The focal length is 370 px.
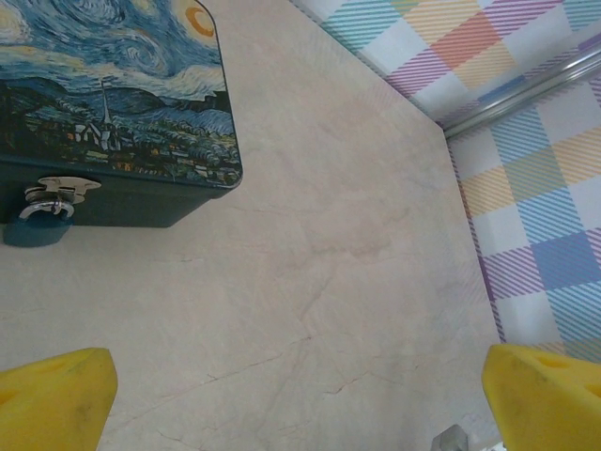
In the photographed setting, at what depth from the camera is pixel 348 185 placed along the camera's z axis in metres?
0.43

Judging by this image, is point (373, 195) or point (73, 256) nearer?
point (73, 256)

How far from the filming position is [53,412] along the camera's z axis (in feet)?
0.23

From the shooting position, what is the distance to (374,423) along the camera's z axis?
333 mm

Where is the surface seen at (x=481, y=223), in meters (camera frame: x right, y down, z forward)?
(0.388, -0.007, 0.765)

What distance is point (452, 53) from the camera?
63.0 cm

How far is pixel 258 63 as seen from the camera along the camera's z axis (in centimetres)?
38.4

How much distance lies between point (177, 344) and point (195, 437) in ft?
0.18

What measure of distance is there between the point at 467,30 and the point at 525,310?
19.81 inches

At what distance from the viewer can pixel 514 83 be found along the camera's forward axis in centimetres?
72.2

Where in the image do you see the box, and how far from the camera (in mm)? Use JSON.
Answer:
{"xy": [103, 85], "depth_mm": 164}

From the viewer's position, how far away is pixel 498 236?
0.74m

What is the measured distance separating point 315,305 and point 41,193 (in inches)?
9.04

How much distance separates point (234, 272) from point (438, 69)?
586 mm

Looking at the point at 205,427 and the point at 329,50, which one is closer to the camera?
the point at 205,427

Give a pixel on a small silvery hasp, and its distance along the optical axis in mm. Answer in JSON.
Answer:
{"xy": [61, 187], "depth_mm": 154}

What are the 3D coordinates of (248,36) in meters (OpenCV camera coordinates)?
(-0.049, -0.201, 0.387)

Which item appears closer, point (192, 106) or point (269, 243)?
point (192, 106)

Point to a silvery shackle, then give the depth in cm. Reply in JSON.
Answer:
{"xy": [31, 206], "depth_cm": 16.0}

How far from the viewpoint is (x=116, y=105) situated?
0.544ft
